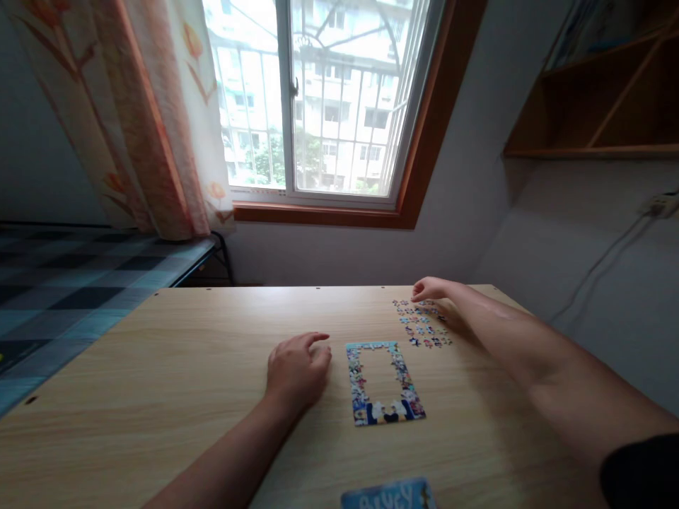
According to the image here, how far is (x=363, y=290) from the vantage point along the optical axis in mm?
610

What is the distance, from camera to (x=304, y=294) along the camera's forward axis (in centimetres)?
58.0

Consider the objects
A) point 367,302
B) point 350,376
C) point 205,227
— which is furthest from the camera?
point 205,227

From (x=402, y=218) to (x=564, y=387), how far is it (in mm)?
1114

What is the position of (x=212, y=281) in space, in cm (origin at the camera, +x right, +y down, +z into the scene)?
(-66.2, 18.7, 127.9)

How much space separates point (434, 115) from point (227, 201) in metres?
1.033

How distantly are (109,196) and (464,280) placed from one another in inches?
68.15

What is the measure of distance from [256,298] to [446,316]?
0.451 meters

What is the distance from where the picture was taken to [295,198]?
1225 millimetres

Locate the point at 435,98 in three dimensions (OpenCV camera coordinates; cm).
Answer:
(39.1, -84.0, 88.2)

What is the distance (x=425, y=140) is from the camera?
96.3 centimetres

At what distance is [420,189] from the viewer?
110.1 cm

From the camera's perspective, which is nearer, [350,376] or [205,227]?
[350,376]

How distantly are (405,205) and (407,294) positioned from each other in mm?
762

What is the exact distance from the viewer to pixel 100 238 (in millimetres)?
1001

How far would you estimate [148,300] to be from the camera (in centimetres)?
53.0

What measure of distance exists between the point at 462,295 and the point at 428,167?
0.952m

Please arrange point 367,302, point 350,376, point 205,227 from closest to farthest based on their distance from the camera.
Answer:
point 350,376
point 367,302
point 205,227

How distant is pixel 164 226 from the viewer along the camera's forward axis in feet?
3.186

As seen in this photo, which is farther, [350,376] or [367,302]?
[367,302]

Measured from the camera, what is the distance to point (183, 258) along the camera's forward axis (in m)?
0.945

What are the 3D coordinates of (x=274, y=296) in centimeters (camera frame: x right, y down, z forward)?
(-15.4, 13.6, 56.9)
